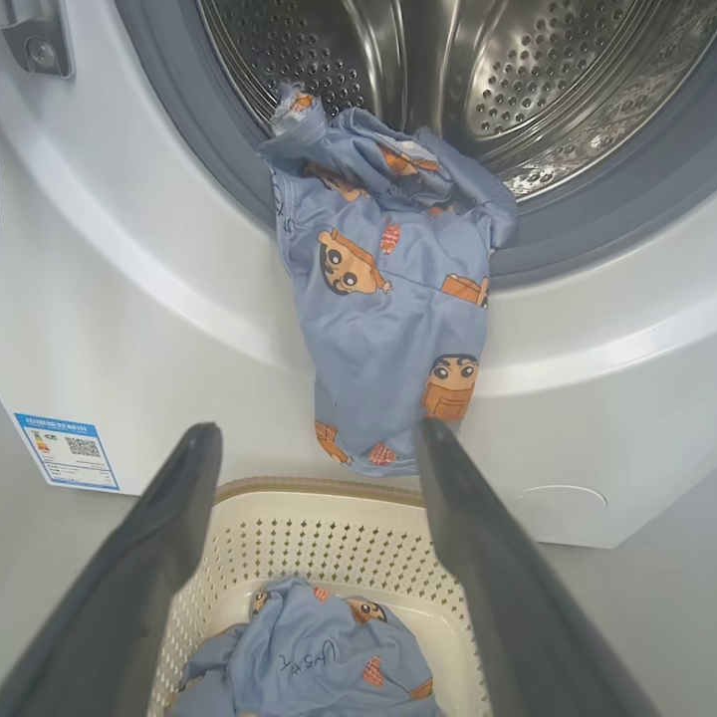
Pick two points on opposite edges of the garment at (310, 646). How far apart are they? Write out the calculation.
Physical size ≈ 17.4 cm
Edges: (201, 646), (417, 646)
Size in pixels = 417 - 201 = 216 px
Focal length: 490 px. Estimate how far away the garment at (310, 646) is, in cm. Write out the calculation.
Depth = focal length · physical size / size in pixels = 490 · 17.4 / 216 = 39.5 cm
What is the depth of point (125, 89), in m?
0.228
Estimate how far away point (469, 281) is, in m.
0.271
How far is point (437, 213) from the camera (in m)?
0.303
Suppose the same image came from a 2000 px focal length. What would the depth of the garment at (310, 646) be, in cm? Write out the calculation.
Depth = focal length · physical size / size in pixels = 2000 · 17.4 / 216 = 161.1 cm
